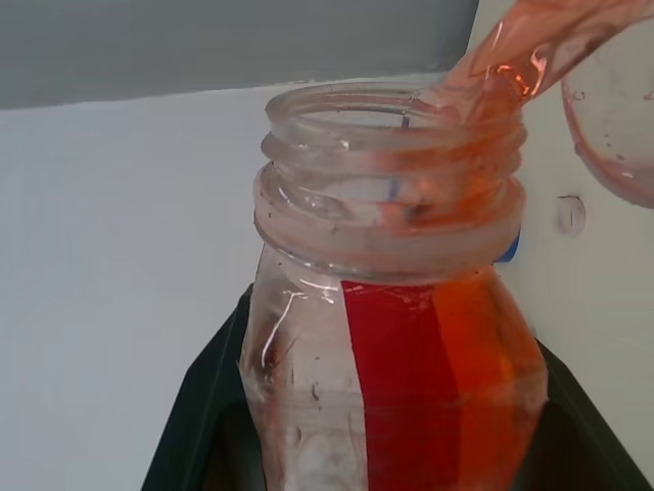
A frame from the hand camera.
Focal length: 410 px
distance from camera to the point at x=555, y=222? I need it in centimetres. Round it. Approx. 41 cm.
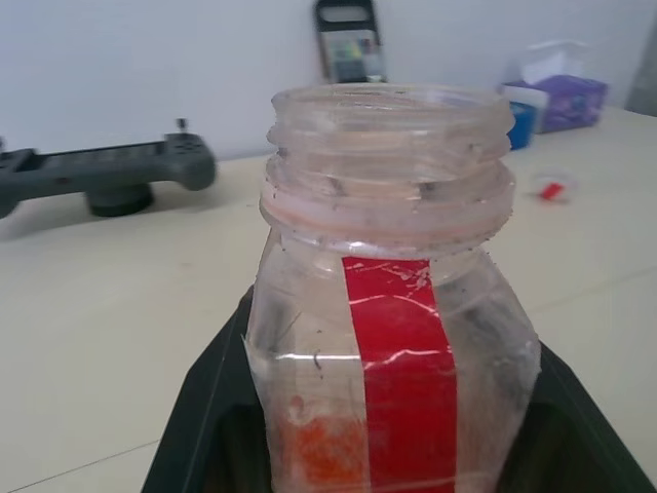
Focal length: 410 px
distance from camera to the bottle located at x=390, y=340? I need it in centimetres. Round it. Approx. 6 cm.
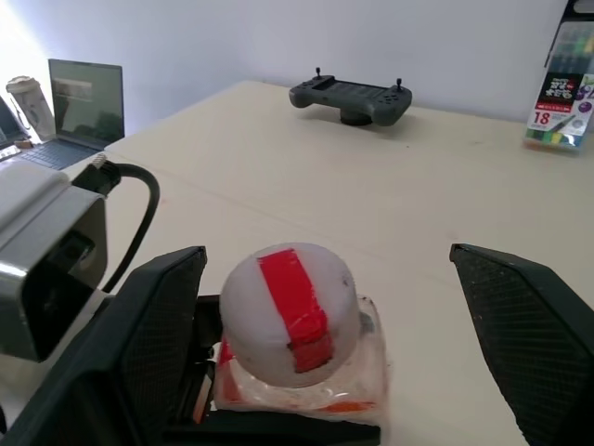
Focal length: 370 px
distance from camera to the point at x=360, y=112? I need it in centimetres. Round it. Approx. 58 cm.
